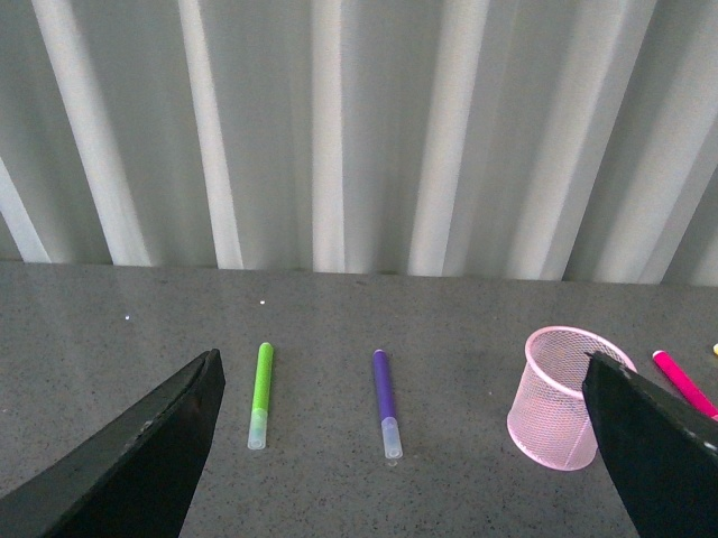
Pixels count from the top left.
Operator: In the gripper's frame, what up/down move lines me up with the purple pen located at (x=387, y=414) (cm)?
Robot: 26.3 centimetres down.
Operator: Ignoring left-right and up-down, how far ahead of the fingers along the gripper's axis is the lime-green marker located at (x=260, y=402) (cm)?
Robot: 24.1 centimetres.
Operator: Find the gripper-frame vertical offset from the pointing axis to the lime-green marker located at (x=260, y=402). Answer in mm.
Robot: 259 millimetres down.
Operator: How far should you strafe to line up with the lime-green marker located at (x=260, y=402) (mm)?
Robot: 105 millimetres left.
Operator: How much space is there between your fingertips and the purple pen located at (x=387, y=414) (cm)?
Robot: 35.0 centimetres.
